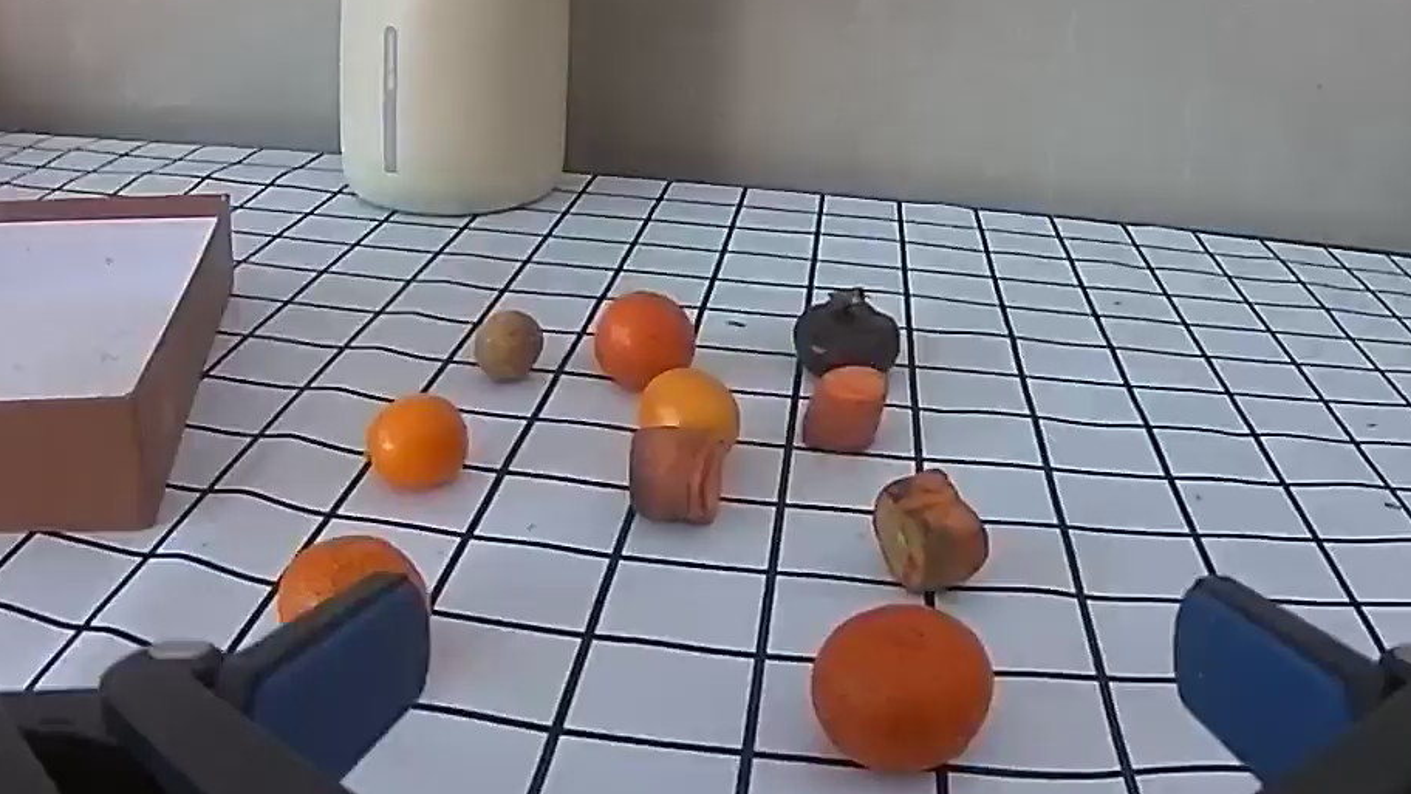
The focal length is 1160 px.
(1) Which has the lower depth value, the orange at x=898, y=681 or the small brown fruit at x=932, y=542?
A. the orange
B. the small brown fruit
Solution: A
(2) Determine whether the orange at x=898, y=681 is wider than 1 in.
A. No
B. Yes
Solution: B
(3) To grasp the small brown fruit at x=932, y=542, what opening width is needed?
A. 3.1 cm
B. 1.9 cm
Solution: A
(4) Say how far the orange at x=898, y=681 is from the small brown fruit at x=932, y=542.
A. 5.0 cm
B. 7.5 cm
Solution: B
